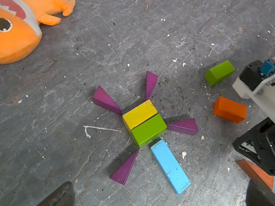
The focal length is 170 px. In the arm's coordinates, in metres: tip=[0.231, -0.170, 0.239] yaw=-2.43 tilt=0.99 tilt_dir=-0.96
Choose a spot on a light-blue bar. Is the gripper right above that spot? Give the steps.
Light-blue bar: at (169, 165)
Spot straight below the gripper: (139, 197)
Gap right in the image ≈ 0.048 m
Gap up in the image ≈ 0.045 m
Image right, in the arm's axes = (cos(yaw), sin(yaw)) = (cos(-2.43), sin(-2.43)) = (-0.757, -0.653)
Image up, in the arm's axes = (-sin(yaw), cos(yaw)) = (0.653, -0.757)
Move = gap right * image right + gap up * image up = 0.048 * (-0.757, -0.653) + 0.045 * (0.653, -0.757) = (-0.007, -0.065) m
New position = tip + move = (0.231, -0.170) + (-0.007, -0.065) = (0.224, -0.235) m
Distance to move = sqrt((-0.007)^2 + (-0.065)^2) = 0.065 m
Lined up (within 0.02 m)? 0.065 >= 0.02, so no
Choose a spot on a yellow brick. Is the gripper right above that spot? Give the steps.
Yellow brick: at (139, 113)
Spot straight below the gripper: (139, 197)
Gap right in the image ≈ -0.010 m
Gap up in the image ≈ 0.125 m
Image right, in the arm's axes = (cos(yaw), sin(yaw)) = (cos(-2.43), sin(-2.43)) = (-0.757, -0.653)
Image up, in the arm's axes = (-sin(yaw), cos(yaw)) = (0.653, -0.757)
Move = gap right * image right + gap up * image up = -0.010 * (-0.757, -0.653) + 0.125 * (0.653, -0.757) = (0.089, -0.088) m
New position = tip + move = (0.231, -0.170) + (0.089, -0.088) = (0.320, -0.258) m
Distance to move = sqrt(0.089^2 + (-0.088)^2) = 0.125 m
Lined up (within 0.02 m)? 0.125 >= 0.02, so no
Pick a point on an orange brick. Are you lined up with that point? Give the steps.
Orange brick: at (230, 109)
Spot straight below the gripper: (139, 197)
Gap right in the image ≈ 0.174 m
Gap up in the image ≈ 0.146 m
Image right, in the arm's axes = (cos(yaw), sin(yaw)) = (cos(-2.43), sin(-2.43)) = (-0.757, -0.653)
Image up, in the arm's axes = (-sin(yaw), cos(yaw)) = (0.653, -0.757)
Move = gap right * image right + gap up * image up = 0.174 * (-0.757, -0.653) + 0.146 * (0.653, -0.757) = (-0.036, -0.224) m
New position = tip + move = (0.231, -0.170) + (-0.036, -0.224) = (0.195, -0.394) m
Distance to move = sqrt((-0.036)^2 + (-0.224)^2) = 0.227 m
Lined up (within 0.02 m)? 0.227 >= 0.02, so no
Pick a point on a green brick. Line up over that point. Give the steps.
Green brick: at (148, 130)
Spot straight below the gripper: (139, 197)
Gap right in the image ≈ 0.008 m
Gap up in the image ≈ 0.097 m
Image right, in the arm's axes = (cos(yaw), sin(yaw)) = (cos(-2.43), sin(-2.43)) = (-0.757, -0.653)
Image up, in the arm's axes = (-sin(yaw), cos(yaw)) = (0.653, -0.757)
Move = gap right * image right + gap up * image up = 0.008 * (-0.757, -0.653) + 0.097 * (0.653, -0.757) = (0.057, -0.079) m
New position = tip + move = (0.231, -0.170) + (0.057, -0.079) = (0.288, -0.249) m
Distance to move = sqrt(0.057^2 + (-0.079)^2) = 0.097 m
Lined up before the move (within 0.02 m)? 0.097 >= 0.02, so no
